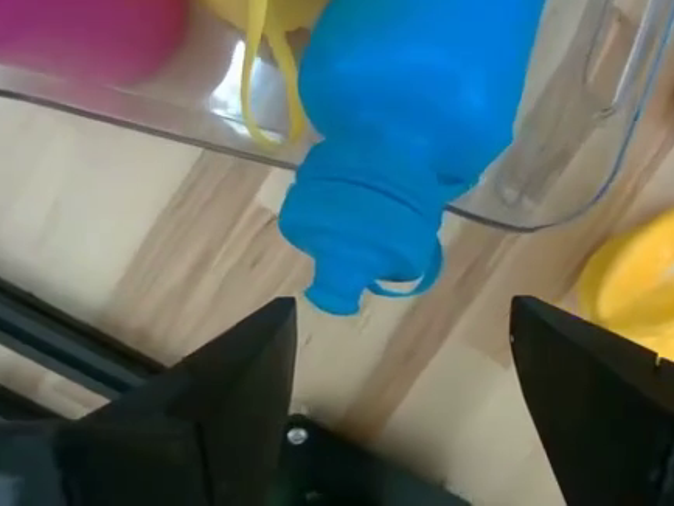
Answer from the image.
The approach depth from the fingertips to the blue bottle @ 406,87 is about 4.9 cm.
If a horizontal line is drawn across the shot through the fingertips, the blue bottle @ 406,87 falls above it.
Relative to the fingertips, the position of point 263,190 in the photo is higher.
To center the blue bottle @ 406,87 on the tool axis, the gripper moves 0.2 cm to the right and 4.5 cm up.
